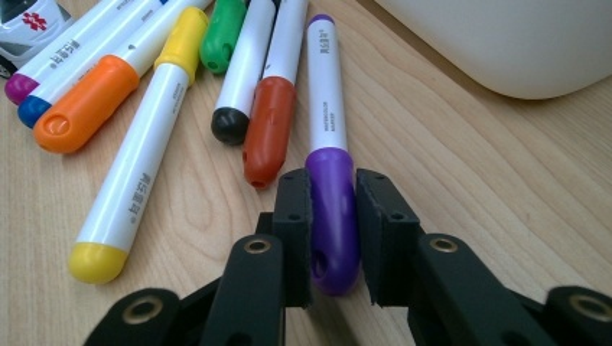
Query: Of the purple-capped marker at (332,209) and pixel (295,65), which one is farther from the camera?
[1] pixel (295,65)
[2] the purple-capped marker at (332,209)
Result: 1
Query: Of pixel (312,54) and pixel (26,284), which one is farther from the camera?
[1] pixel (26,284)
[2] pixel (312,54)
Result: 2
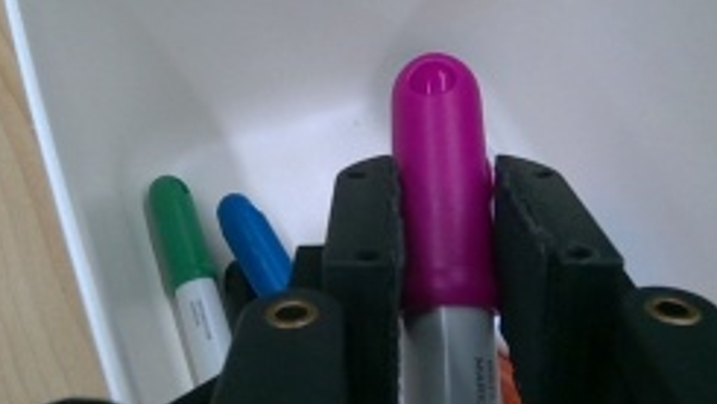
Query: Of pixel (636,42) and the magenta-capped marker at (443,177), which one is farther from the camera?
[1] pixel (636,42)
[2] the magenta-capped marker at (443,177)
Result: 1
Query: Of pixel (706,24) and pixel (197,118), which one is farther from the camera?
[1] pixel (706,24)
[2] pixel (197,118)
Result: 2
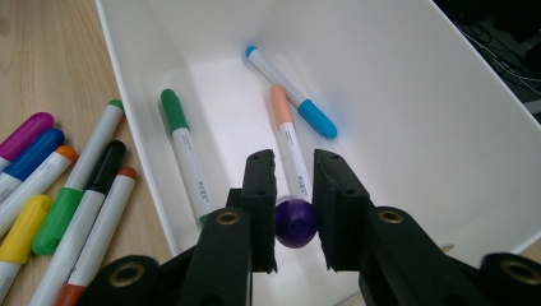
Query: Of the purple marker at (294,223) and the bin at (414,115), which one is farther from the camera?
[1] the bin
[2] the purple marker
Result: 1
Query: Of the blue-capped marker at (294,96) and the green-capped marker at (185,153), which one is farther from the camera?
[1] the green-capped marker
[2] the blue-capped marker
Result: 2
